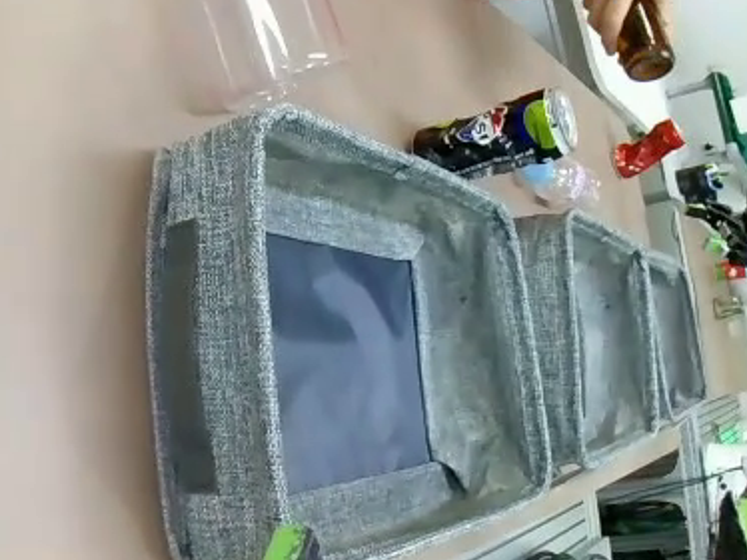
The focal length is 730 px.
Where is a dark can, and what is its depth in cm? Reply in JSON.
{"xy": [524, 133], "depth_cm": 54.7}
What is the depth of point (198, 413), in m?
0.330
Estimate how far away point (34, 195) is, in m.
0.311
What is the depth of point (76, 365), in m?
0.318
